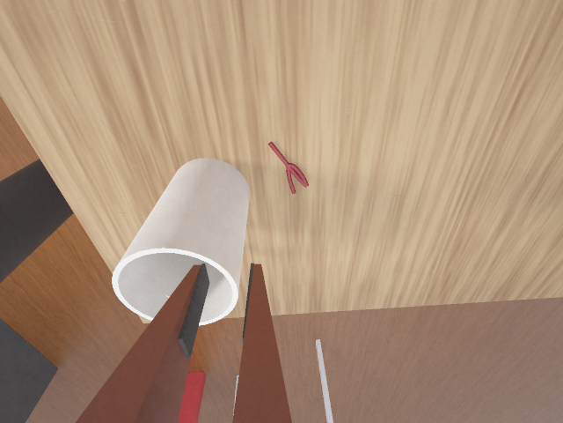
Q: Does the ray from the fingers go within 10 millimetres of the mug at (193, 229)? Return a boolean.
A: False
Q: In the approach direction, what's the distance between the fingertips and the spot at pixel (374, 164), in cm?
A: About 13.1 centimetres along the axis.
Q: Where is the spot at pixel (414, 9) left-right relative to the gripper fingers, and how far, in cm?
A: 10.9 centimetres right or so.
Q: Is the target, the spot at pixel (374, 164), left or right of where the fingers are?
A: Easy: right.
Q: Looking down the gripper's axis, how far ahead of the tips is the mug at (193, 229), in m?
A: That'd be 0.035 metres.
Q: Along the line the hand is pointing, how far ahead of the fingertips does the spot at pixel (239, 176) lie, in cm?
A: That'd be 12.1 centimetres.
